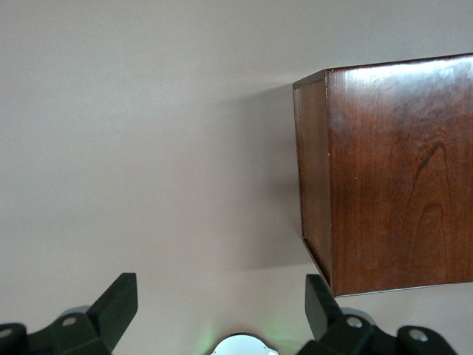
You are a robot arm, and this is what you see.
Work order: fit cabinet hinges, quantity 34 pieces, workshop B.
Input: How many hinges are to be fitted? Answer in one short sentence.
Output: The work order calls for 34 pieces.
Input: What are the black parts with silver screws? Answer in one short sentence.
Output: They are the fingers of a gripper.
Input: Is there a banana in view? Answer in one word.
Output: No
Input: Would you say the box at pixel [391, 173] is less than 15 centimetres from the gripper's fingertips? Answer yes or no.
Output: No.
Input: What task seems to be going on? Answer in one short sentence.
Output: The gripper is open and empty near a wall-mounted wooden unit, but the exact task isn't clear.
